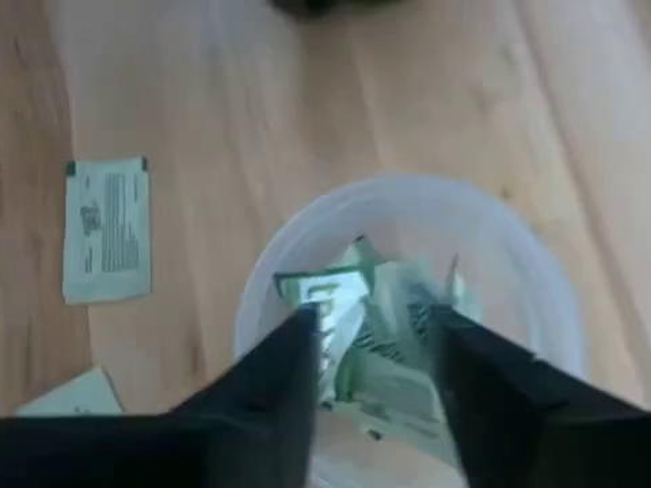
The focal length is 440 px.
[request] How far does the spot at pixel (577, 194) sit from the bin at (535, 293)? In cm, please. Leave out the unit.
[reply] 5.3
[request] Would the slip at (330, 290) be farther from the viewpoint than the spot at pixel (31, 243)?
[reply] No
[request] Taking 12 cm as the threshold, is the bin at (535, 293) beyond it from the camera?
[reply] Yes
[request] Estimate how far from the lens the spot at pixel (289, 64) is. In cm, please. Leave out the unit.
[reply] 21.3
[request] In this picture, how far from the camera is the spot at pixel (577, 194)? In cm, please. Leave out the unit.
[reply] 20.2
